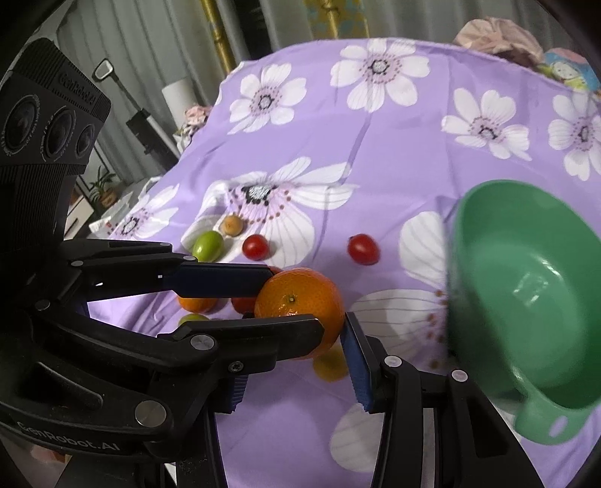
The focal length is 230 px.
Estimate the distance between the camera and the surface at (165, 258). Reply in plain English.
Looks like 3.9 in.
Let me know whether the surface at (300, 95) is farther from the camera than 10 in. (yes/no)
Yes.
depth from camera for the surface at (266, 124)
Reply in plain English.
Approximately 22.0 in.
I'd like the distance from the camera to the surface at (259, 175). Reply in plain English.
I'd estimate 14.9 in.
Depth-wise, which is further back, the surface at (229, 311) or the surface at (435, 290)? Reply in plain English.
That's the surface at (229, 311).
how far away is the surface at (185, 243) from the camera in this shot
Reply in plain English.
About 10.1 in.
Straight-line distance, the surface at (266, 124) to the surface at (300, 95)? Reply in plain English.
They're about 4.8 in apart.
